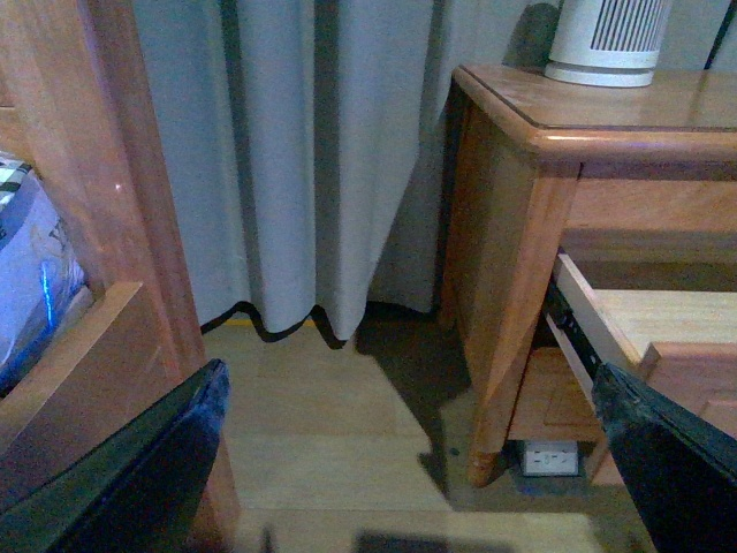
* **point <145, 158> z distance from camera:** 13 inches
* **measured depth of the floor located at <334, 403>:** 31 inches
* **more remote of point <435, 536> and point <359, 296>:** Point <359, 296>
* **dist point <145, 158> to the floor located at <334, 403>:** 22 inches
